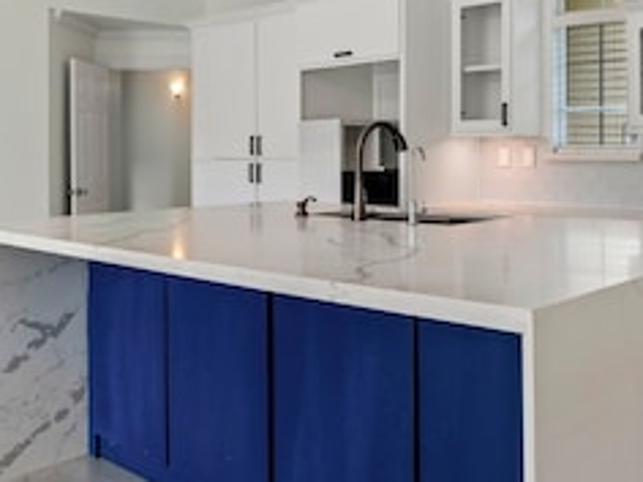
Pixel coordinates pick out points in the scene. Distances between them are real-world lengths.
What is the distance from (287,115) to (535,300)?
176 inches

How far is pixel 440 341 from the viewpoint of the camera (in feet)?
5.79

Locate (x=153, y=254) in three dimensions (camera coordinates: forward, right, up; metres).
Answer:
(2.03, -0.39, -0.02)

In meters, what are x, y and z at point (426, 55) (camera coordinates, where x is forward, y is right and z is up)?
(4.65, 0.66, 1.15)

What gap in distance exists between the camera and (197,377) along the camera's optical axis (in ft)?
8.65

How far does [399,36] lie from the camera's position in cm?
454

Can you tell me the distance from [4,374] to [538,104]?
3017 mm

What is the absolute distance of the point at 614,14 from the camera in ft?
13.4

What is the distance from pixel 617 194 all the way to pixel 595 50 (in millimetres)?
872

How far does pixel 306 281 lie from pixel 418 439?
0.53 metres

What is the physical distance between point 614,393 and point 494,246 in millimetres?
643

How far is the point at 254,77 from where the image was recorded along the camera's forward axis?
19.1ft

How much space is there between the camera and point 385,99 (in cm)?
500

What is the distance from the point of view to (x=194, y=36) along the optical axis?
6.30m

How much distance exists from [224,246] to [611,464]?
114cm

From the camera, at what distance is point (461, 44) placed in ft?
15.4

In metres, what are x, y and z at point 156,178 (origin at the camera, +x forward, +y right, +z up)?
(7.61, -1.48, 0.63)

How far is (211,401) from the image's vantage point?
2592 millimetres
